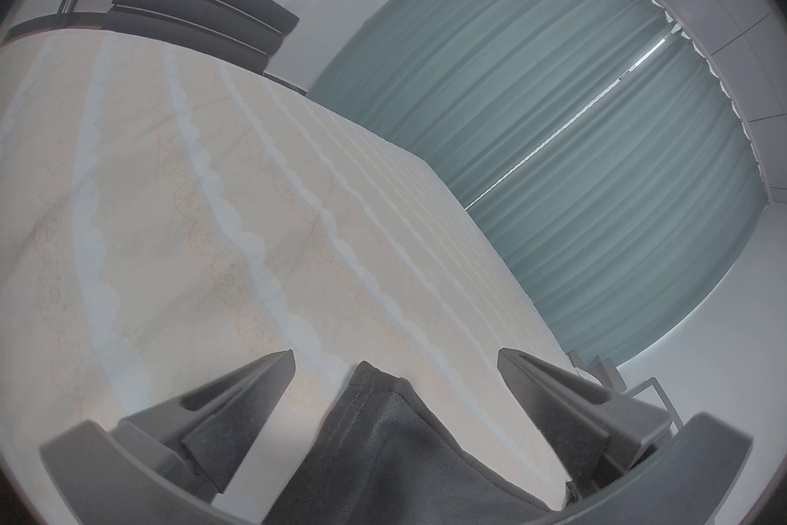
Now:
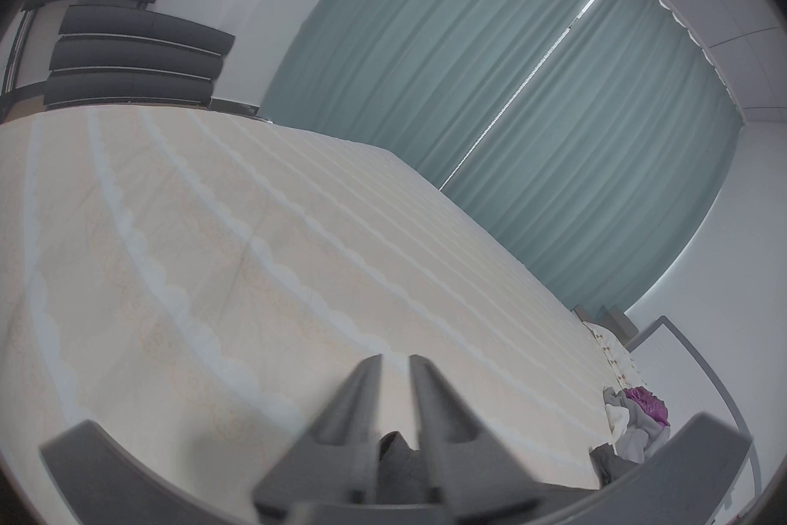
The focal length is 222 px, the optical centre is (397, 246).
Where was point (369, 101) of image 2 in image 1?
[413, 111]
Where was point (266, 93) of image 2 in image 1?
[315, 81]
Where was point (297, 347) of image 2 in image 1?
[355, 318]
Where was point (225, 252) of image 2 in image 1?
[296, 216]
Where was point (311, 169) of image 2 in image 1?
[364, 163]
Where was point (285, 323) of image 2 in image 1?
[346, 294]
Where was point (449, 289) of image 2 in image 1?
[472, 303]
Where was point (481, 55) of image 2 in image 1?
[529, 90]
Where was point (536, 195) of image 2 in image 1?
[556, 235]
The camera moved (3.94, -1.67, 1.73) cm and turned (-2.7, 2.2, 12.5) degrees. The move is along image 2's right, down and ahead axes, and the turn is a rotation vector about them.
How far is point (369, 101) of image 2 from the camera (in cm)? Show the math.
Match in image 1: (413, 111)
Lens distortion: too large to triangulate
Depth ≈ 133.7 cm
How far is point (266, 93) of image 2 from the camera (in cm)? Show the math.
Match in image 1: (315, 81)
Lens distortion: too large to triangulate
Depth ≈ 148.0 cm
